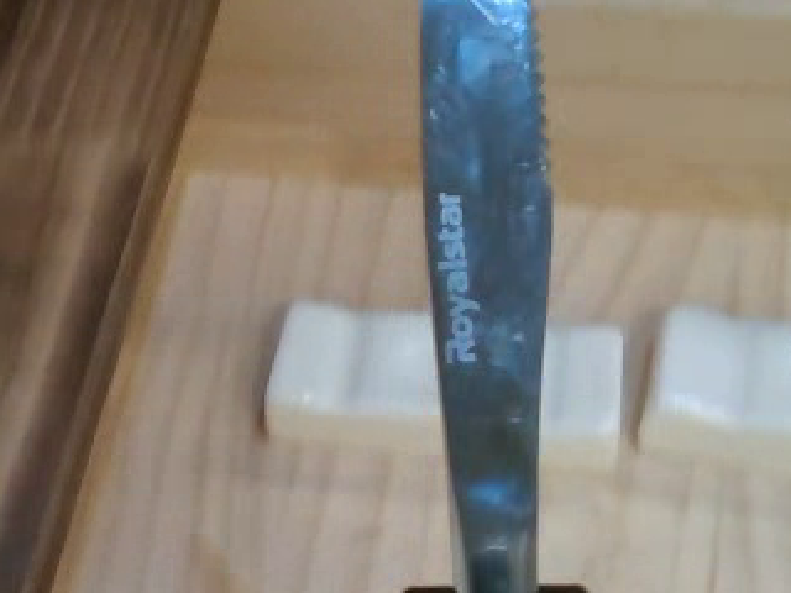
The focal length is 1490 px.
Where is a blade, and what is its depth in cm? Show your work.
Position in the image: (478, 270)
Endpoints: (429, 244), (550, 234)
Span in the image = sqrt((550 - 429)^2 + (244 - 234)^2) = 121 px
Physical span ≈ 1.4 cm
Distance = focal length * physical span / span in the image = 1490 * 1.4 / 121 = 17.2 cm
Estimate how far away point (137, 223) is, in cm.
38.0
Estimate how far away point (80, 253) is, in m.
0.375
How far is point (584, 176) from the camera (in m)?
0.493
